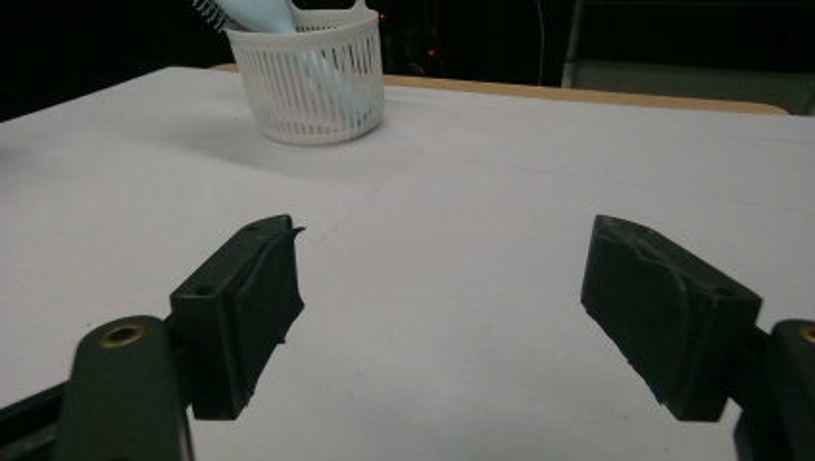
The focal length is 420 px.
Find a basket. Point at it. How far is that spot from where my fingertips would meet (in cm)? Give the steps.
Where the fingertips would meet: at (439, 262), depth ≈ 11.2 cm
Basket: at (310, 70), depth ≈ 31.7 cm
Ahead = object depth − fingertip depth = 31.7 − 11.2 = 20.5 cm
Right of the fingertips ≈ -8.2 cm
Down from the fingertips ≈ -13.2 cm
Total distance = √(ahead² + right² + down²) = √(20.5² + (-8.2)² + (-13.2)²) = 25.7 cm
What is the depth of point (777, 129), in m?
0.312
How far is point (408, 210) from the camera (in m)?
0.271
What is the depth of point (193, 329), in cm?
7.0
